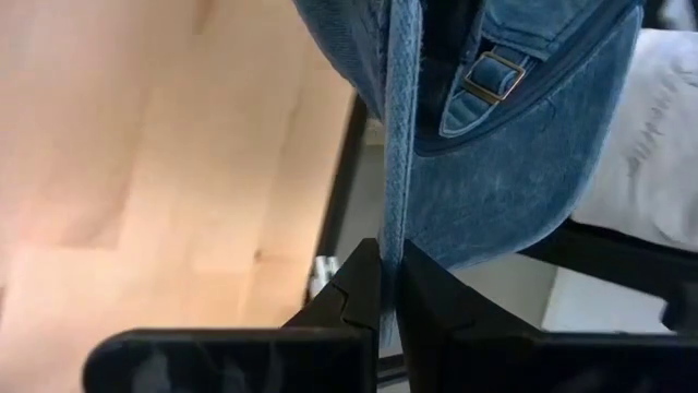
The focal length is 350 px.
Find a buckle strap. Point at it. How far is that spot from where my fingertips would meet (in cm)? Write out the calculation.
Where the fingertips would meet: pixel (384, 261), depth ≈ 11.0 cm
Buckle strap: pixel (495, 74), depth ≈ 15.7 cm
Ahead = object depth − fingertip depth = 15.7 − 11.0 = 4.7 cm
Right of the fingertips ≈ 5.4 cm
Down from the fingertips ≈ -7.5 cm
Straight-line distance = √(ahead² + right² + down²) = √(4.7² + 5.4² + (-7.5)²) = 10.4 cm
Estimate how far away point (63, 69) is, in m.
0.17
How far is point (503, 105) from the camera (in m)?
0.16
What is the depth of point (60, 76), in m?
0.17
